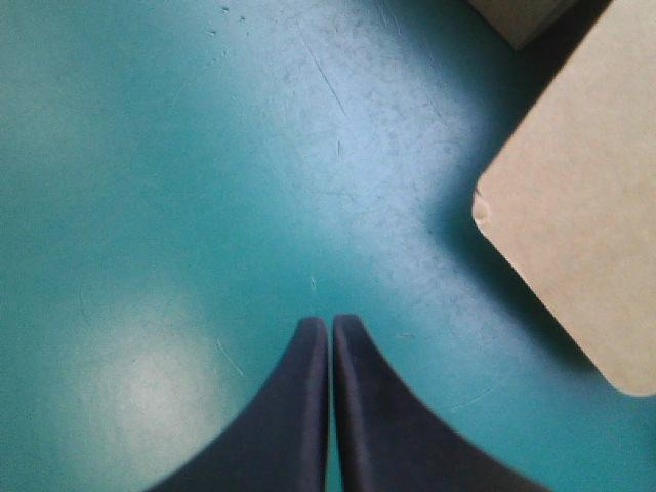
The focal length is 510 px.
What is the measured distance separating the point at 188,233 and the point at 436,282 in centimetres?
12.1

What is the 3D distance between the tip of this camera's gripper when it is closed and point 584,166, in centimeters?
10.7

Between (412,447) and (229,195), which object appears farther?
(229,195)

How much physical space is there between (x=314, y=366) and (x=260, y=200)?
0.523 ft

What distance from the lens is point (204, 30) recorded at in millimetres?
252

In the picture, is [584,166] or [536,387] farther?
[536,387]

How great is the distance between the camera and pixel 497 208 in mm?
191

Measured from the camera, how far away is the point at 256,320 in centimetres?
24.0

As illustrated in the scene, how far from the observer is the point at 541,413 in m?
0.232

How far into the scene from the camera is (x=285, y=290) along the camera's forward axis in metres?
0.241

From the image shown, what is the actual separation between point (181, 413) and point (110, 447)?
0.037 m

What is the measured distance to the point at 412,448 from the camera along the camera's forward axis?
67 mm

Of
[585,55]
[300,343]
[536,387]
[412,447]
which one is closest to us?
[412,447]

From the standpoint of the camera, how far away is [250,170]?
0.246m

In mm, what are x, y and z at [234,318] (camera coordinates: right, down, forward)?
(-42, 46, 241)

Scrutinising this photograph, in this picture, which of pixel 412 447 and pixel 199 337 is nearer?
pixel 412 447

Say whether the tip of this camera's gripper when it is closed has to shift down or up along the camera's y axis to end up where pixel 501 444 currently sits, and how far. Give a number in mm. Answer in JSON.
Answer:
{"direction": "down", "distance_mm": 70}

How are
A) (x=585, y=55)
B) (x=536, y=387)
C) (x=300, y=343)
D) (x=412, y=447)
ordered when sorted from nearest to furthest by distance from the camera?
1. (x=412, y=447)
2. (x=300, y=343)
3. (x=585, y=55)
4. (x=536, y=387)

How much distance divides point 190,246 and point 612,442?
21.3 centimetres

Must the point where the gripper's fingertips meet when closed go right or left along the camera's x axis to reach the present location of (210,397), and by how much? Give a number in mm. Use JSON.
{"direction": "left", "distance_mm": 54}

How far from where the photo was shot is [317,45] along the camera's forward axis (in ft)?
0.817

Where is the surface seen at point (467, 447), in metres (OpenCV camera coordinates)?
(0.019, 0.030, 0.067)

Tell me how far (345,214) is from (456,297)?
65 mm

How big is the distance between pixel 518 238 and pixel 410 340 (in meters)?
0.075

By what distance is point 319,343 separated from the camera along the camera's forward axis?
0.101 meters

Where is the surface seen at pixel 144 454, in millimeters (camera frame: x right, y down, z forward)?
(-83, 109, 238)

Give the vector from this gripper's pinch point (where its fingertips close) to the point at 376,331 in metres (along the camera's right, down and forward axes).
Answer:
(0.023, 0.021, 0.118)
